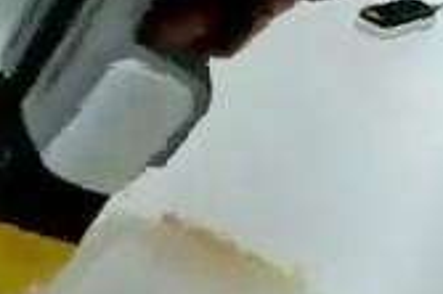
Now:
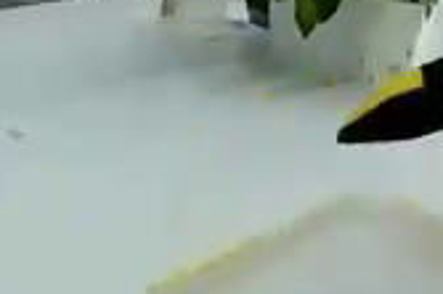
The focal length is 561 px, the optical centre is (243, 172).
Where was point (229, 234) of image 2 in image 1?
hidden
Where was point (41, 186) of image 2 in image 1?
out of view
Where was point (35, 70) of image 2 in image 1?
out of view
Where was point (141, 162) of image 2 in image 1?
out of view
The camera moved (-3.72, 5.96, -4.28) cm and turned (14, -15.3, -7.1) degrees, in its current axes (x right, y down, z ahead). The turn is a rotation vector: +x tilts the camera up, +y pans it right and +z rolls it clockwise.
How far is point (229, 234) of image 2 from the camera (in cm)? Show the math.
Same point in image 1: hidden, so can't triangulate
Depth ≈ 34.1 cm
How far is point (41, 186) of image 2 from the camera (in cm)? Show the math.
Same point in image 1: out of view, so can't triangulate
Depth ≈ 37.7 cm
